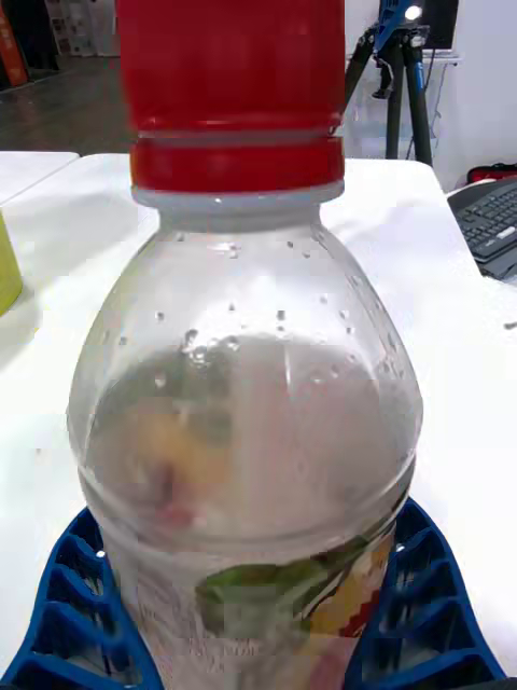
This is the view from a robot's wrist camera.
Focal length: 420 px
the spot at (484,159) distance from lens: 6.9 feet.
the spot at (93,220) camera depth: 1.7 feet.
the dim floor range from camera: 13.5 feet.
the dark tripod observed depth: 3.5 feet.
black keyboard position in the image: (489,222)
